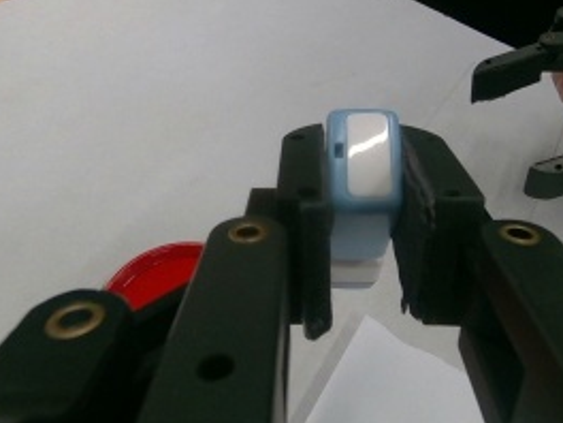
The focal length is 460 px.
Which is the closer of the two, the point at 156,11 or the point at 444,255? -> the point at 444,255
As seen in the photo, which lies farther from the camera: the point at 497,110 or the point at 90,227? -> the point at 497,110
Pick the nearer of the point at 50,238 and the point at 141,24. -> the point at 50,238
Report the depth value at the point at 416,338. A rough figure will do. -> about 23 centimetres
